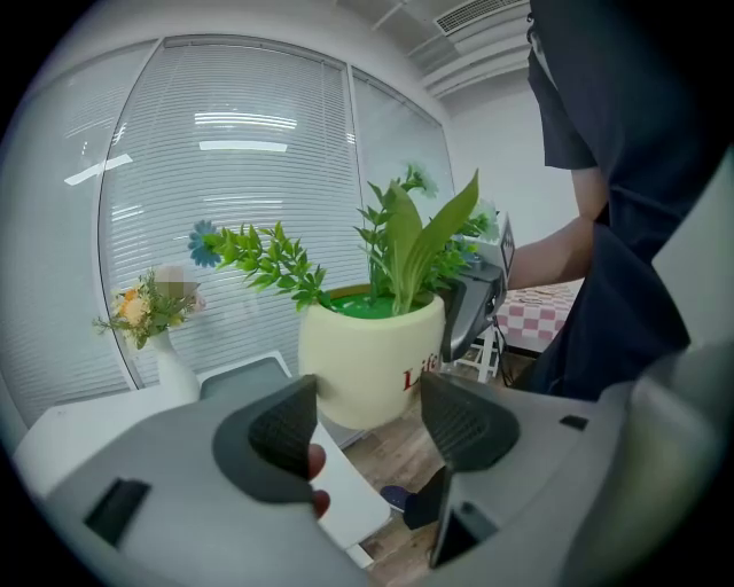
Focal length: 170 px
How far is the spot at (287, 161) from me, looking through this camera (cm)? From the lens, the spot at (287, 161) is about 50.8 centimetres away.
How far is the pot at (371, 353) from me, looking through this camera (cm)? From the lens, the pot at (371, 353) is about 7.9 centimetres away.
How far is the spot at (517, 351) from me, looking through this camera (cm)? From the lens, the spot at (517, 351) is about 120.7 centimetres away.
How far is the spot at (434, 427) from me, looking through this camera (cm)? From the lens, the spot at (434, 427) is about 7.3 centimetres away.
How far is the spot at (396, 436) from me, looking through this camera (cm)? From the lens, the spot at (396, 436) is about 79.7 centimetres away.
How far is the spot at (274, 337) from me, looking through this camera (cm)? From the lens, the spot at (274, 337) is about 56.5 centimetres away.
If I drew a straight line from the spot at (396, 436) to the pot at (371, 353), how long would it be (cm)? The distance from the spot at (396, 436) to the pot at (371, 353) is 106.6 centimetres.
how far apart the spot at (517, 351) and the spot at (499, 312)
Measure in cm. A straight line from the spot at (517, 351) to the spot at (499, 312) would be 89.1 centimetres long.
